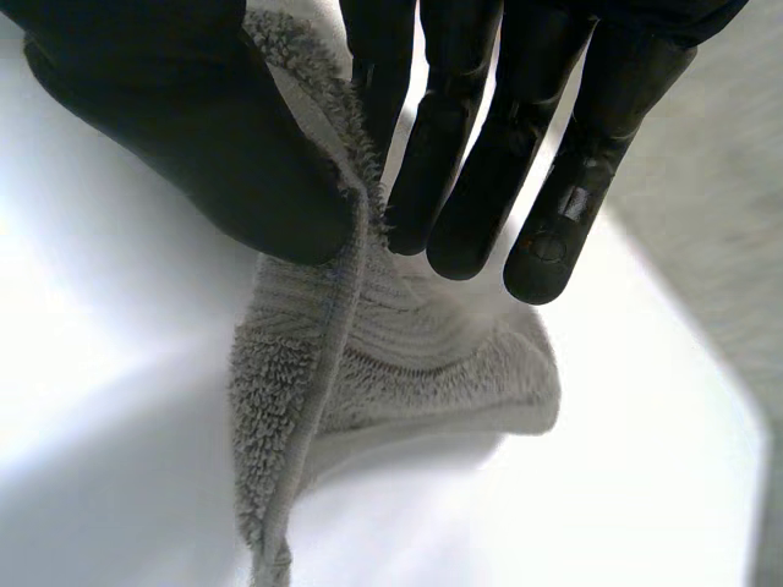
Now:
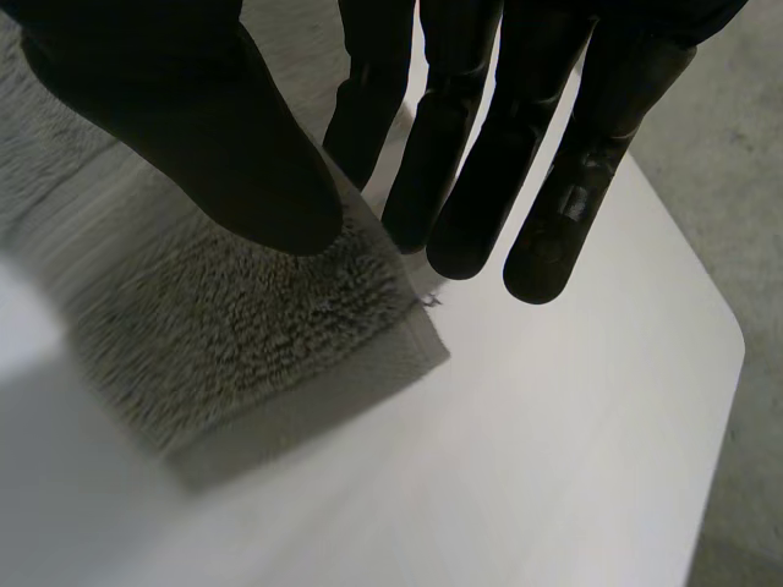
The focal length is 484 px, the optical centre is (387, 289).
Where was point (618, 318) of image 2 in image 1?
[637, 421]
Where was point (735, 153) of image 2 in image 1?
[734, 250]
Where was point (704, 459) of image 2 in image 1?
[740, 565]
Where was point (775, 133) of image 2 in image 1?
[769, 233]
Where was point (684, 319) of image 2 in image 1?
[702, 413]
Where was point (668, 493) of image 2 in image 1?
out of view
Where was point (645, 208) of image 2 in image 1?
[653, 303]
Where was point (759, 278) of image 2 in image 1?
[772, 366]
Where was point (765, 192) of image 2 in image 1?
[767, 286]
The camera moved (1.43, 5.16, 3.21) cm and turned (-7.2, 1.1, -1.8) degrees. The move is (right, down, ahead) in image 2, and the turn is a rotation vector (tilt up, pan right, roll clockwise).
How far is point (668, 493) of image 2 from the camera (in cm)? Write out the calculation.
In image 1: out of view, so can't triangulate
Depth ≈ 41.7 cm
